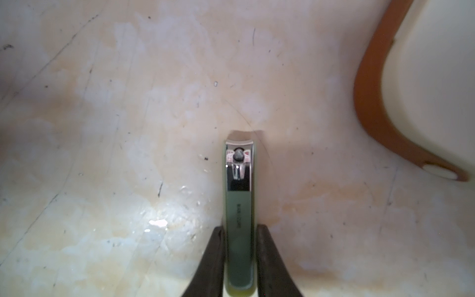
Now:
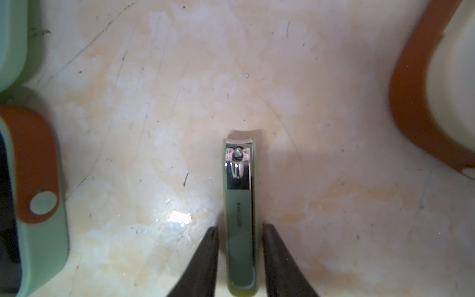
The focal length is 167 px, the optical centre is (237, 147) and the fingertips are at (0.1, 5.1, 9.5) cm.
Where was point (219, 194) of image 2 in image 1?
[195, 202]
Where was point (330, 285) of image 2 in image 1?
[307, 285]
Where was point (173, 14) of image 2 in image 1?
[139, 24]
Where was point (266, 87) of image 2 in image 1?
[235, 94]
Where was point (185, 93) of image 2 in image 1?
[155, 104]
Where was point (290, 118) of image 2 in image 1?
[260, 124]
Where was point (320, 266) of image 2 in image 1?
[297, 266]
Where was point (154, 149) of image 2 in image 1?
[127, 161]
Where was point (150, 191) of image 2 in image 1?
[124, 204]
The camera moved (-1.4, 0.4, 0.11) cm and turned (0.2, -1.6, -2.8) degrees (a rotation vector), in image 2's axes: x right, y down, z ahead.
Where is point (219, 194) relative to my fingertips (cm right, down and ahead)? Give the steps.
Same point in image 1: (195, 202)
Lens distortion: small
Corrected for the turn = (195, 202) rotated by (-0.2, 1.6, 2.8) degrees = (197, 200)
Shift in x = 197 − 219 = -22 px
Pixels from centre = 197 − 237 = -40 px
Depth = (focal length × move right − pixels from centre × move ahead) ÷ shift = (167 × (-1.4) − (-40) × 0.11) ÷ (-22) = (-233.8 − (-4.4)) ÷ (-22) = -229.4 ÷ (-22) = 10.4 cm
Right of the camera ≈ -1.1 cm
Down from the camera ≈ 2.8 cm
From the fingertips = (right, down, depth) − fingertips = (-1.1, 2.8, 10.4) − (0.1, 5.1, 9.5) = (-1.2, -2.3, 0.9) cm
Would the fingertips close on that exact spot? no
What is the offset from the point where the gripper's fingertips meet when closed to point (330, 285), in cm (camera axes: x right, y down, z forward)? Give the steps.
Same point in image 1: (307, 285)
Lens distortion: small
Corrected for the turn = (307, 285) rotated by (-0.2, 1.6, 2.8) degrees = (306, 291)
Shift in x = 306 − 330 = -24 px
Pixels from centre = 306 − 237 = 69 px
Depth = (focal length × move right − pixels from centre × move ahead) ÷ shift = (167 × (-1.4) − 69 × 0.11) ÷ (-24) = (-233.8 − 7.59) ÷ (-24) = -241.39 ÷ (-24) = 10.1 cm
Right of the camera ≈ 5.7 cm
Down from the camera ≈ 7.9 cm
From the fingertips = (right, down, depth) − fingertips = (5.7, 7.9, 10.1) − (0.1, 5.1, 9.5) = (5.6, 2.8, 0.6) cm
Would the fingertips close on that exact spot? no
